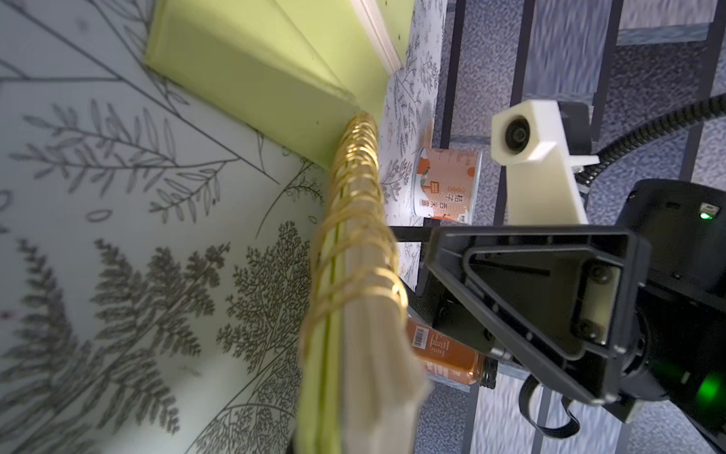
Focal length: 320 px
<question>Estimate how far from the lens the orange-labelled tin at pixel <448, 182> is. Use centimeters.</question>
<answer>I'd say 33.3 centimeters.</answer>
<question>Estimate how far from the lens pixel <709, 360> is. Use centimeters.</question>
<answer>I'd say 19.6 centimeters.</answer>
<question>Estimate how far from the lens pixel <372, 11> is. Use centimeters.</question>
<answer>I'd say 15.7 centimeters.</answer>
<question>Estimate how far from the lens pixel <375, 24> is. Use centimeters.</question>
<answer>I'd say 16.4 centimeters.</answer>
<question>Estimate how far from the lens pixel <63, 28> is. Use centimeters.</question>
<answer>I'd say 5.5 centimeters.</answer>
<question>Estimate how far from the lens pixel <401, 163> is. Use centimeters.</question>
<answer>I'd say 29.9 centimeters.</answer>
